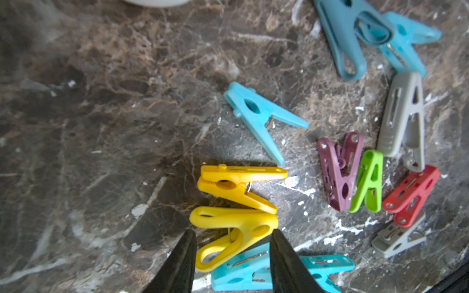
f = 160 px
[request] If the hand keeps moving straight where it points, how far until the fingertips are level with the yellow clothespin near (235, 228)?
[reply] About 1 cm
